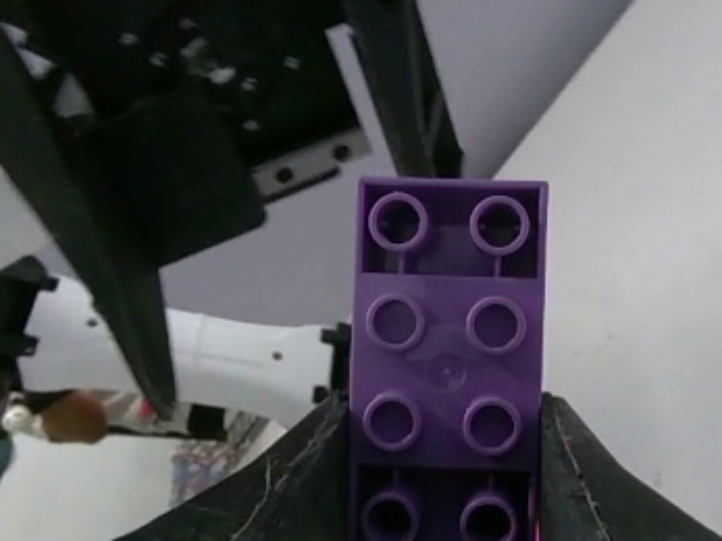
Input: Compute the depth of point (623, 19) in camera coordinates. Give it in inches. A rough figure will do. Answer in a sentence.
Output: The camera's distance to point (623, 19) comes out to 27 inches.
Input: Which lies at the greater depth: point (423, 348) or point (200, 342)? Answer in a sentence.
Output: Of point (423, 348) and point (200, 342), the more remote from the camera is point (200, 342).
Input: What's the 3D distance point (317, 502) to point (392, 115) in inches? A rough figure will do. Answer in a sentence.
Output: The actual distance between point (317, 502) and point (392, 115) is close to 5 inches.
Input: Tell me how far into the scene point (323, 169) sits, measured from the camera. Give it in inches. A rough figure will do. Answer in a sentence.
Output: From where the picture was taken, point (323, 169) is about 11 inches away.
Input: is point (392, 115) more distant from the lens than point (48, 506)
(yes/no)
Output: no
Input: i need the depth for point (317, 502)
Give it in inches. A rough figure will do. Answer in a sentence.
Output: In camera coordinates, point (317, 502) has a depth of 4 inches.
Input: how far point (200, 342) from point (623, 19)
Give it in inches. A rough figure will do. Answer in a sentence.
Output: The real-world distance between point (200, 342) and point (623, 19) is approximately 17 inches.
